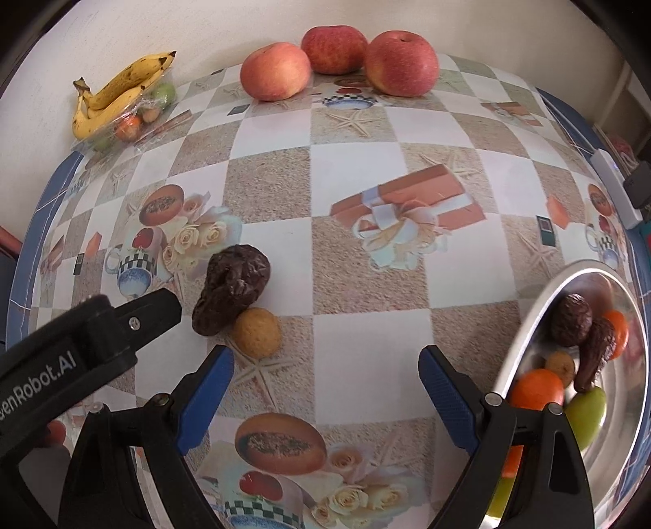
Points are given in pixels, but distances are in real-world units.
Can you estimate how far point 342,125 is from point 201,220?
~5.2 in
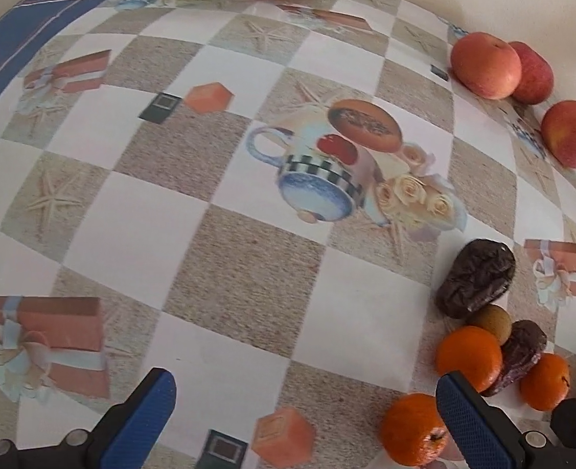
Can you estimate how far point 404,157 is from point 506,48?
~7.1 in
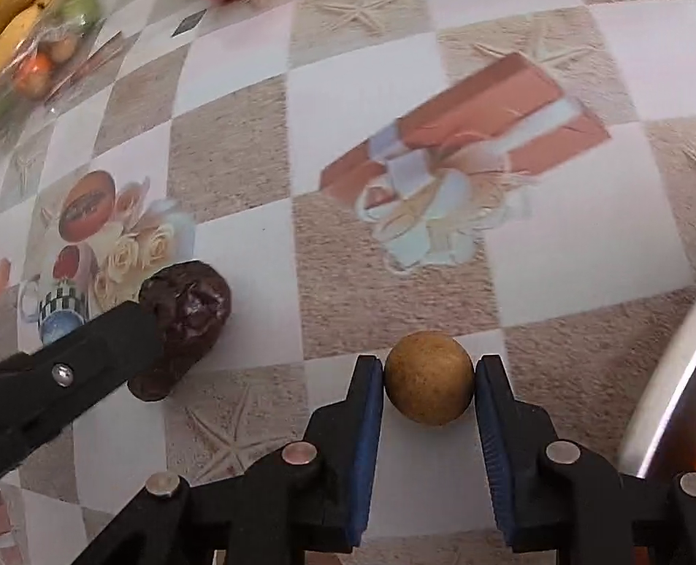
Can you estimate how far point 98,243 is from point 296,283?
~4.8 in
